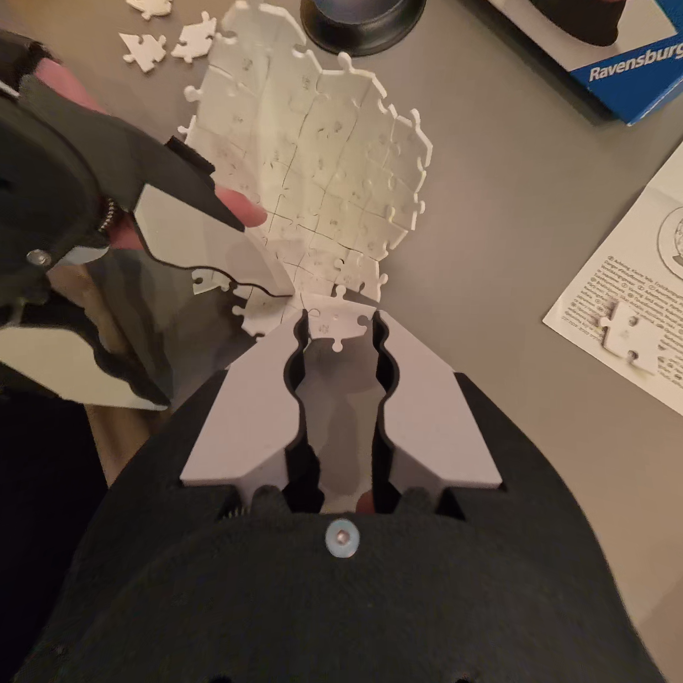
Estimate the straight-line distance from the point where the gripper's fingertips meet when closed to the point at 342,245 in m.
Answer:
0.05

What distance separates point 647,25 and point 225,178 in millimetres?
223

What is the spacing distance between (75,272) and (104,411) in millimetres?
111

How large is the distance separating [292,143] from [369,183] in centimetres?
4.5

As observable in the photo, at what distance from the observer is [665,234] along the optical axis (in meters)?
0.16

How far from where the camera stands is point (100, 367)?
13.6 cm

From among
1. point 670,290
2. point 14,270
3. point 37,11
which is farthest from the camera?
point 37,11

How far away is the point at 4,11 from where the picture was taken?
251 millimetres

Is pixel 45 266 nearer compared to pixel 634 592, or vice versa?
pixel 45 266

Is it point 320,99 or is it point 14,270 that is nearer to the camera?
point 14,270

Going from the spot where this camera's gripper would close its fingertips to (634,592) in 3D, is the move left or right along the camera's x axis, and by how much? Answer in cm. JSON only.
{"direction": "right", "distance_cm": 15.1}

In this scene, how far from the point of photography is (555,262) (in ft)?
0.57

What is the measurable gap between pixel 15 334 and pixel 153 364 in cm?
8.9

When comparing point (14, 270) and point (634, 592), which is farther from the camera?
point (634, 592)

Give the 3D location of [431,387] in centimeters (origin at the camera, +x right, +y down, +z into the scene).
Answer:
(2.7, 1.4, 8.7)

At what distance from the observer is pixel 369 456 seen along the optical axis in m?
0.17

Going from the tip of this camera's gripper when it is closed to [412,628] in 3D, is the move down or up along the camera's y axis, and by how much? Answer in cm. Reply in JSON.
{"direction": "down", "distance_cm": 5.5}

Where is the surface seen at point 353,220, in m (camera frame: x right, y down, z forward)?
(0.007, -0.068, 0.162)

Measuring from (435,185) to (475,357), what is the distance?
0.376ft

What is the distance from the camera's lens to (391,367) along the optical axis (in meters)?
0.10

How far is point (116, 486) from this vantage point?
0.06 meters

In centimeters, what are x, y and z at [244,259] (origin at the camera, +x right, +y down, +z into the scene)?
(-4.8, -4.0, 14.1)

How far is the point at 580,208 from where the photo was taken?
17.4cm

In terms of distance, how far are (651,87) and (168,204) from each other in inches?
9.60

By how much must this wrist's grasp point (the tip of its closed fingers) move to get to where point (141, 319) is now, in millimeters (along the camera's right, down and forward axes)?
(-141, -1, 49)

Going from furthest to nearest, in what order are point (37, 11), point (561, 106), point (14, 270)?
1. point (37, 11)
2. point (561, 106)
3. point (14, 270)

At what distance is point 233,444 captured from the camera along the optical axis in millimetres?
70
